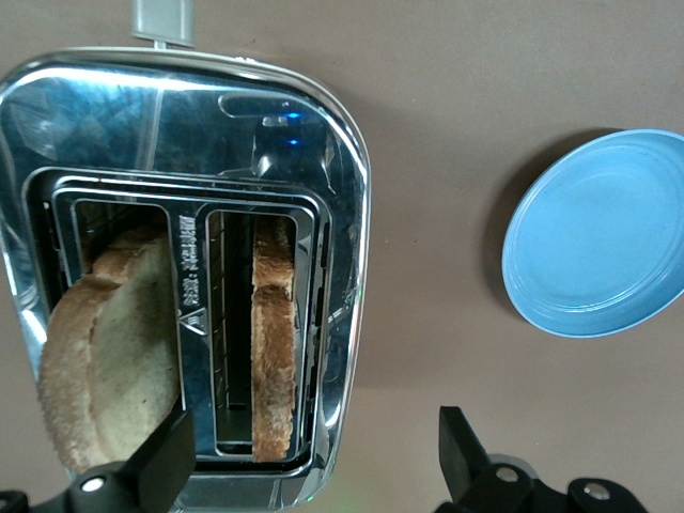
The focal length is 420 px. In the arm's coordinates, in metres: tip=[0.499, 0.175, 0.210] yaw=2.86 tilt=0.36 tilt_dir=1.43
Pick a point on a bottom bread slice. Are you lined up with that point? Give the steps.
Bottom bread slice: pixel (271, 305)
Spot straight below the gripper: (319, 355)
Offset right in the image ~ -0.016 m
Offset up in the image ~ 0.041 m
Image right, in the arm's axes = (cos(yaw), sin(yaw)) = (cos(2.86), sin(2.86)) = (-0.961, 0.278)
Image up, in the arm's axes = (-sin(yaw), cos(yaw)) = (-0.278, -0.961)
Move = offset right * image right + offset up * image up = -0.016 * (-0.961, 0.278) + 0.041 * (-0.278, -0.961) = (0.004, -0.044) m
Goal = tip + move = (0.499, 0.175) + (0.004, -0.044) = (0.503, 0.131) m
Length of the move = sqrt(0.004**2 + (-0.044)**2) = 0.044 m
Lined up (within 0.02 m)? 0.044 >= 0.02, so no
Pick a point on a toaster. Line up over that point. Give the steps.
Toaster: pixel (120, 136)
Spot straight below the gripper: (319, 355)
Offset right in the image ~ -0.068 m
Offset up in the image ~ 0.105 m
Image right, in the arm's axes = (cos(yaw), sin(yaw)) = (cos(2.86), sin(2.86)) = (-0.961, 0.278)
Image up, in the arm's axes = (-sin(yaw), cos(yaw)) = (-0.278, -0.961)
Move = offset right * image right + offset up * image up = -0.068 * (-0.961, 0.278) + 0.105 * (-0.278, -0.961) = (0.036, -0.120) m
Goal = tip + move = (0.499, 0.175) + (0.036, -0.120) = (0.535, 0.055) m
Length of the move = sqrt(0.036**2 + (-0.120)**2) = 0.125 m
Already lined up (within 0.02 m)? 0.125 >= 0.02, so no
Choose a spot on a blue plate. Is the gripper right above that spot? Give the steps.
Blue plate: pixel (594, 241)
Spot straight below the gripper: (319, 355)
Offset right in the image ~ 0.254 m
Offset up in the image ~ -0.023 m (measured parallel to the ground, though from here the point appears above the landing spot)
Image right, in the arm's axes = (cos(yaw), sin(yaw)) = (cos(2.86), sin(2.86)) = (-0.961, 0.278)
Image up, in the arm's axes = (-sin(yaw), cos(yaw)) = (-0.278, -0.961)
Move = offset right * image right + offset up * image up = 0.254 * (-0.961, 0.278) + (-0.023) * (-0.278, -0.961) = (-0.238, 0.093) m
Goal = tip + move = (0.499, 0.175) + (-0.238, 0.093) = (0.261, 0.268) m
Length of the move = sqrt((-0.238)**2 + 0.093**2) = 0.256 m
Lined up (within 0.02 m)? 0.256 >= 0.02, so no
